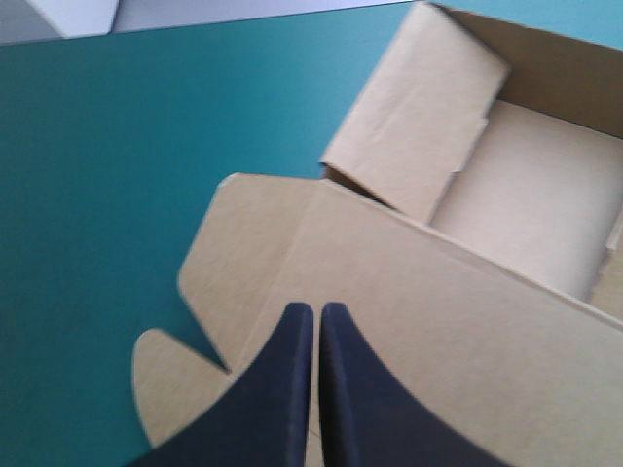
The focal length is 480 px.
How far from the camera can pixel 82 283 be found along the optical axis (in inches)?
19.93

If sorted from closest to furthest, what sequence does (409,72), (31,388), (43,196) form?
(409,72) → (31,388) → (43,196)

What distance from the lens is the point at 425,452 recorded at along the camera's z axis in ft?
0.204

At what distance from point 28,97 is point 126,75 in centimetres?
14.2

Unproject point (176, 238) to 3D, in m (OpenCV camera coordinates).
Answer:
(-0.139, 0.029, 0.502)

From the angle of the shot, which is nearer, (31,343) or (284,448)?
(284,448)

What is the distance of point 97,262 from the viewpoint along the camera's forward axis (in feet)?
1.681

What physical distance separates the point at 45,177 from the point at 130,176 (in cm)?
11.5

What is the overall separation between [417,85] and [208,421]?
360mm

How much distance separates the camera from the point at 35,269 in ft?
1.727

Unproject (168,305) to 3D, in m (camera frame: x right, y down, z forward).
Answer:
(-0.138, 0.093, 0.473)

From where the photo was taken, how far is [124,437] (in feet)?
1.413

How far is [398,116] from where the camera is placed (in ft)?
1.253

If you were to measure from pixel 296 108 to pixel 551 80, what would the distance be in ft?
0.823

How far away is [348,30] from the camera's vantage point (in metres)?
0.559

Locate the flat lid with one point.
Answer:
(409, 321)

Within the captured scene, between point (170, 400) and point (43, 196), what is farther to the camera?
point (43, 196)

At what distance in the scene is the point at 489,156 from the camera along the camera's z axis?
0.460 meters
